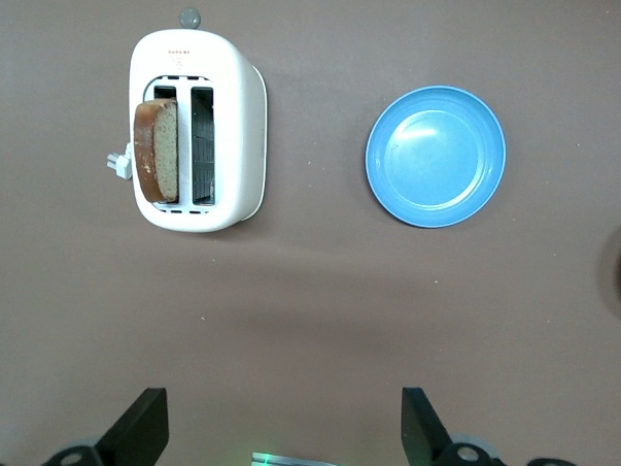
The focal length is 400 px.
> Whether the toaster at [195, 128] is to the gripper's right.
No.
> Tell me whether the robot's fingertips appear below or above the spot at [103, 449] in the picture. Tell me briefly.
The robot's fingertips appear above the spot at [103, 449] in the picture.
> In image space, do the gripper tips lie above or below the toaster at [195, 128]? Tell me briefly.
In the picture, the gripper tips are below the toaster at [195, 128].
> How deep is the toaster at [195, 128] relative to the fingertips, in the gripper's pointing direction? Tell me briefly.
Looking down the gripper's axis, the fingertips are behind the toaster at [195, 128] by 11.8 inches.
